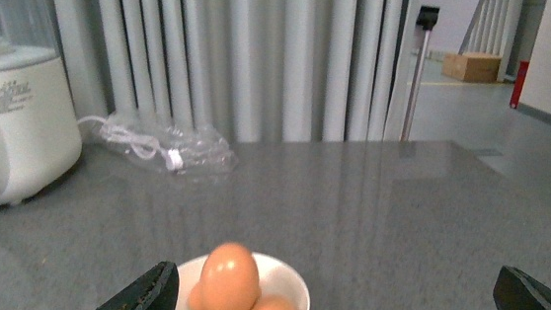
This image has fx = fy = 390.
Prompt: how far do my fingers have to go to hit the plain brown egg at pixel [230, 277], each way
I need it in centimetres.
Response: 5.5 cm left / 12.1 cm down / 12.9 cm forward

